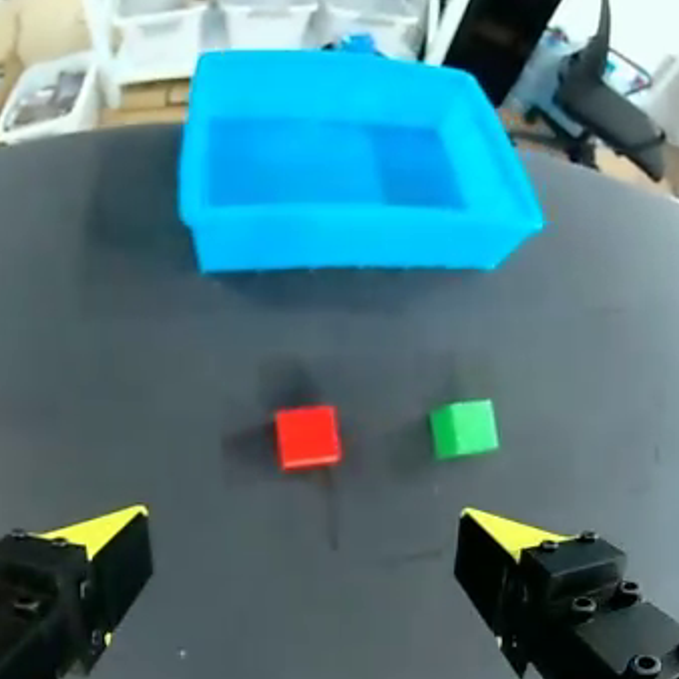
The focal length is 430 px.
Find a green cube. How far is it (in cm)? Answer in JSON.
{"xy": [467, 430], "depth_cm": 23.5}
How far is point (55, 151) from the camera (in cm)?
29.6
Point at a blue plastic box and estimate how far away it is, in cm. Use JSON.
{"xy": [322, 157], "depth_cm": 31.5}
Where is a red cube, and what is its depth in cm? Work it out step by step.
Pixel: (310, 428)
Endpoints: (279, 441), (338, 433)
Span in the image = √((338 − 279)² + (441 − 433)²) = 60 px
Real span ≈ 3.2 cm
Depth = focal length × real span ÷ span in the image = 430 × 3.2 ÷ 60 = 22.9 cm
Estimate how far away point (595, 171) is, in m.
0.382
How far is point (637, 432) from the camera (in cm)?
28.3
